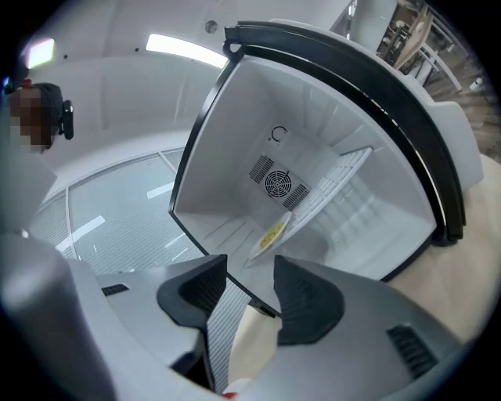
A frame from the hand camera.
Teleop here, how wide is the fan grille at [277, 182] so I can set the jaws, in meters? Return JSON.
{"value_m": 0.082}
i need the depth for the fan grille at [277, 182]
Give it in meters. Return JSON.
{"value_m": 0.352}
